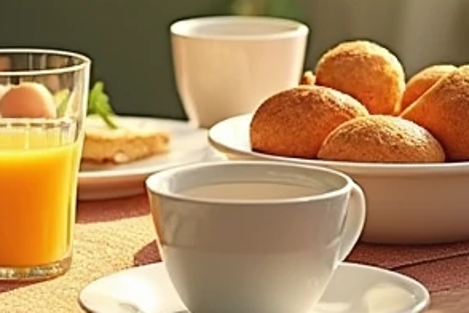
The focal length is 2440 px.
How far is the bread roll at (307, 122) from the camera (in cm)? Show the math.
Edge pixels: (258, 107), (366, 114)
True size: about 7.0 cm
Size in pixels = sqrt((366 - 258)^2 + (114 - 107)^2) = 108 px
Distance = focal length * true size / size in pixels = 2440 * 7.0 / 108 = 158.1 cm
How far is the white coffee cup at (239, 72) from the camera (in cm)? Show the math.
Edge pixels: (173, 67), (304, 67)
True size: about 9.8 cm
Size in pixels = 304 - 173 = 131 px
Distance = focal length * true size / size in pixels = 2440 * 9.8 / 131 = 182.5 cm
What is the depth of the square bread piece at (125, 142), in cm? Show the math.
Edge pixels: (83, 140), (170, 147)
True size: about 6.2 cm
Size in pixels = sqrt((170 - 83)^2 + (147 - 140)^2) = 87 px
Distance = focal length * true size / size in pixels = 2440 * 6.2 / 87 = 173.9 cm
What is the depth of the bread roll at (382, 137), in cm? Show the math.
Edge pixels: (318, 150), (444, 153)
True size: about 7.9 cm
Size in pixels = sqrt((444 - 318)^2 + (153 - 150)^2) = 126 px
Distance = focal length * true size / size in pixels = 2440 * 7.9 / 126 = 153.0 cm
